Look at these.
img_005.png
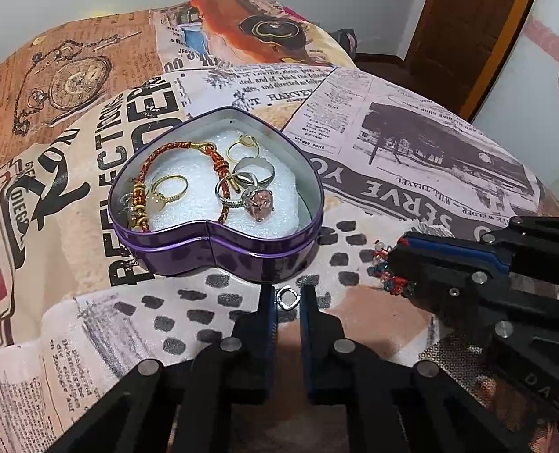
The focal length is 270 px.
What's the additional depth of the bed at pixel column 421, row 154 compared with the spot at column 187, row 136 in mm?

48 mm

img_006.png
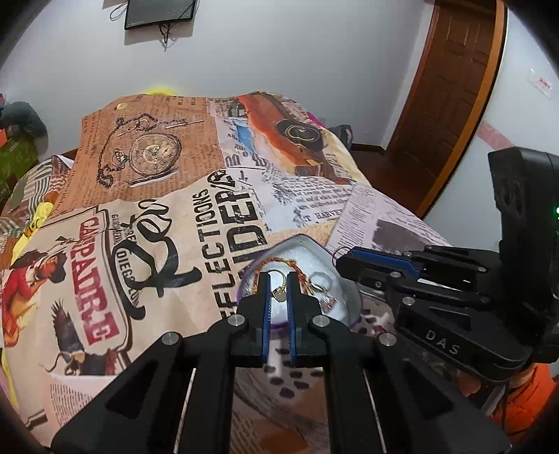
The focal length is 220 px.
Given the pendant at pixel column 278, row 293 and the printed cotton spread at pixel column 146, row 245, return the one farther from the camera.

The printed cotton spread

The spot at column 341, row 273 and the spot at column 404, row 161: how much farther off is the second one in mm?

1613 mm

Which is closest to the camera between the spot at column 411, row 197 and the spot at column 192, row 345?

The spot at column 192, row 345

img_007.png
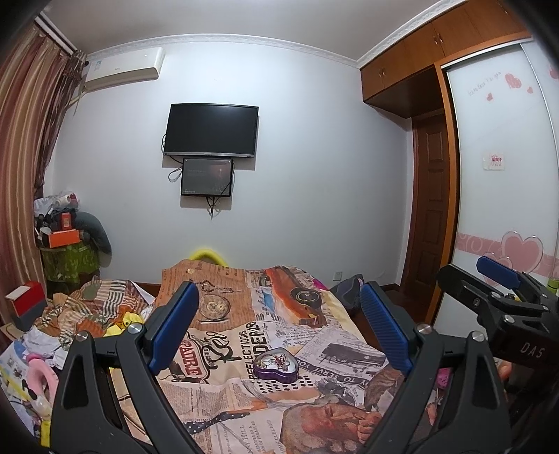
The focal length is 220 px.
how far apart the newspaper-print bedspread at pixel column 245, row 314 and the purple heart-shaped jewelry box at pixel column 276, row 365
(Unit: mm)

361 mm

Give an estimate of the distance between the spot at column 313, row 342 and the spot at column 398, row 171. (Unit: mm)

2126 mm

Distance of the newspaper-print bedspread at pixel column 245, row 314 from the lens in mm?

748 mm

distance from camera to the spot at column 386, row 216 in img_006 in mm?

299 mm

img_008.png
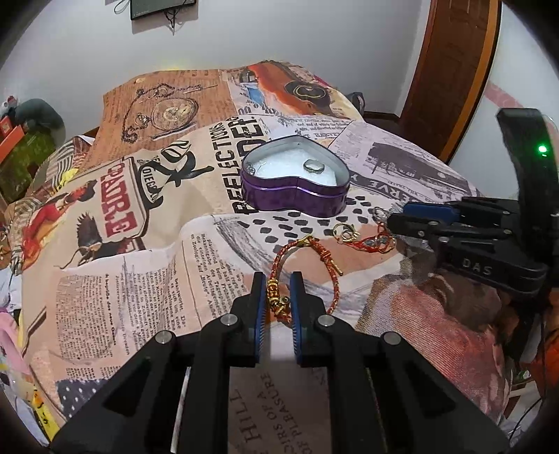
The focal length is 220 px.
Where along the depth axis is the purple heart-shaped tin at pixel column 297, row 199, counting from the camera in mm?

187 mm

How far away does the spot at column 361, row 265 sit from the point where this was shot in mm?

157 mm

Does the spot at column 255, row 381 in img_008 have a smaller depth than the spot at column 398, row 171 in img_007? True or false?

True

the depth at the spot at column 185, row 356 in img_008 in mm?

64 mm

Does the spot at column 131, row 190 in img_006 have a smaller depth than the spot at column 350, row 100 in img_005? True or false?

False

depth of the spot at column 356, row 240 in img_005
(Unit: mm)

138 mm

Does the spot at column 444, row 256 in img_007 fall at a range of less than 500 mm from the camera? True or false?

False

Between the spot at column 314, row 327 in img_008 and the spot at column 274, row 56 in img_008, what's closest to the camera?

The spot at column 314, row 327 in img_008

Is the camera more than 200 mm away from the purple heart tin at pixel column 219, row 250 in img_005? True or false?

False

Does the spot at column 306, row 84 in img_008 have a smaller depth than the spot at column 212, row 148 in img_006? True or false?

False

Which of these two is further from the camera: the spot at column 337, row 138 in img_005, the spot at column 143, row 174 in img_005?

The spot at column 337, row 138 in img_005

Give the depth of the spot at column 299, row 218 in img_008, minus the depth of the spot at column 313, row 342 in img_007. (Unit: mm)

-344 mm

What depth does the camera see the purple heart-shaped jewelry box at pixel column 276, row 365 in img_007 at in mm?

409 mm

